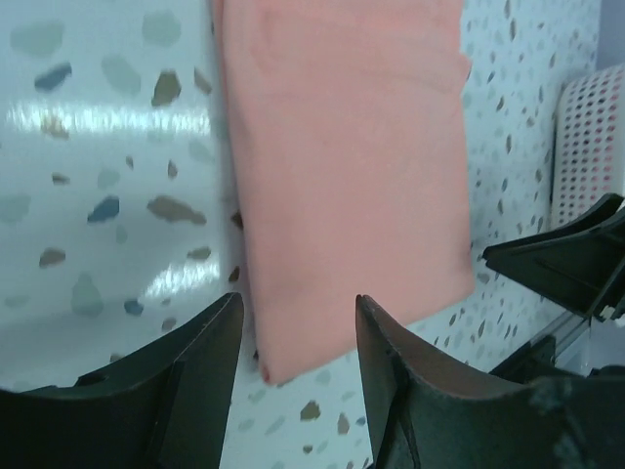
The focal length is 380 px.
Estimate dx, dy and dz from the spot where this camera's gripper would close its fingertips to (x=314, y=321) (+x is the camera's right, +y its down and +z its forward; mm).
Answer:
(6, 28, 89)

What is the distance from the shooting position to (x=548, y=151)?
0.501 metres

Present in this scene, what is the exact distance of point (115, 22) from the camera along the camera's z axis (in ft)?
0.551

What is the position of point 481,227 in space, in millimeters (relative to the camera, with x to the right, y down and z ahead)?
(175, -11, 406)

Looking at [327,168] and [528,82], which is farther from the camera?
[528,82]

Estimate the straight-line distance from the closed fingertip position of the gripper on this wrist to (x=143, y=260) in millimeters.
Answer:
88

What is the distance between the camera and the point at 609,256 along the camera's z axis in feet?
0.922

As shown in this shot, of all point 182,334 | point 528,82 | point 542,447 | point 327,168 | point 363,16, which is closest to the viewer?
point 542,447

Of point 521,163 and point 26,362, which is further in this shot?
point 521,163

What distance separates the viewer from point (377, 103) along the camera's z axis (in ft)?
0.885

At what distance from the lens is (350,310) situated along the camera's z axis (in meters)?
0.255

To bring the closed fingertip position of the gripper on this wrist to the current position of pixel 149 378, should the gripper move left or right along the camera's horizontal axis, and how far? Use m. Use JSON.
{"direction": "left", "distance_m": 0.023}

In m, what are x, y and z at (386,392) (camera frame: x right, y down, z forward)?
(0.015, 0.035, 0.085)

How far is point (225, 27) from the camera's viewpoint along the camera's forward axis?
200 millimetres

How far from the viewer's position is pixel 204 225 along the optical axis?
0.205 m

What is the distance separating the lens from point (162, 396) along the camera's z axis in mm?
69

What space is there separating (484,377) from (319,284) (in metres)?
0.171

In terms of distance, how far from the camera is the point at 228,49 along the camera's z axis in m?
0.202

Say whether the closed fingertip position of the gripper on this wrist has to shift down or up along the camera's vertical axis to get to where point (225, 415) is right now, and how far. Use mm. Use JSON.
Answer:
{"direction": "down", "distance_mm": 30}

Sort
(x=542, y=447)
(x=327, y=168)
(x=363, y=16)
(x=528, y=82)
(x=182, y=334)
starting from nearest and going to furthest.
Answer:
(x=542, y=447) → (x=182, y=334) → (x=327, y=168) → (x=363, y=16) → (x=528, y=82)

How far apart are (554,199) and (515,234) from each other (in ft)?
0.343

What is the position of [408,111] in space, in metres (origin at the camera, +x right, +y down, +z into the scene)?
(0.069, -0.096, 0.290)

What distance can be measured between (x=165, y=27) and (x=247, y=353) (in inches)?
7.14

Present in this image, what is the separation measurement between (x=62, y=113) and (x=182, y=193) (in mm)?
61

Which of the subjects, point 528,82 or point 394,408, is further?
point 528,82

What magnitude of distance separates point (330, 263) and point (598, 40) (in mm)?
629

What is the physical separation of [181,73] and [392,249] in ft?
0.586
